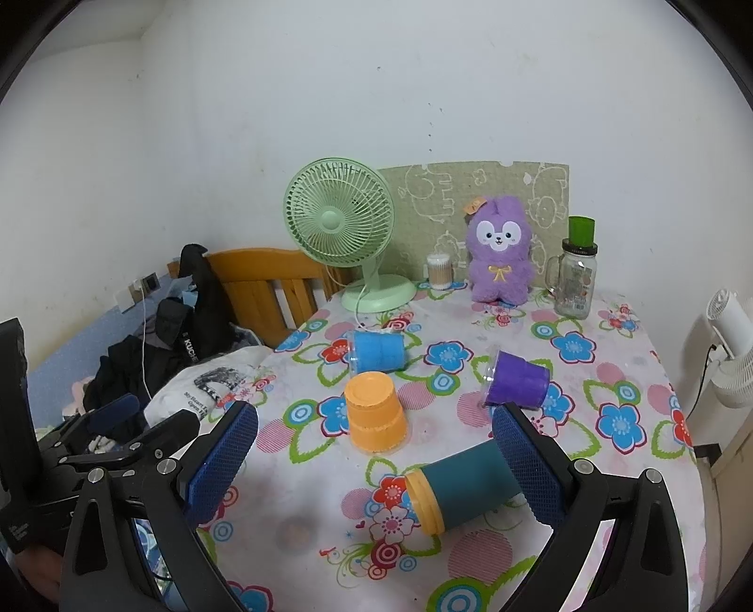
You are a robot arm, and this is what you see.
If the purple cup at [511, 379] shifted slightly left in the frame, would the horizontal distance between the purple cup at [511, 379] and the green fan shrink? yes
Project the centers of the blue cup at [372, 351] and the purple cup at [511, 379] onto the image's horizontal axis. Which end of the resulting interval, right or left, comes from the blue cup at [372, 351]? left
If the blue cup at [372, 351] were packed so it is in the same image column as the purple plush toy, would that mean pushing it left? no
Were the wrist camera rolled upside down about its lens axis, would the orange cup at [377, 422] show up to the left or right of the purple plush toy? right
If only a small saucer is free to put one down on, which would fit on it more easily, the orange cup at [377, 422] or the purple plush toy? the orange cup
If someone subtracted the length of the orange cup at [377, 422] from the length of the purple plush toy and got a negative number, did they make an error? yes
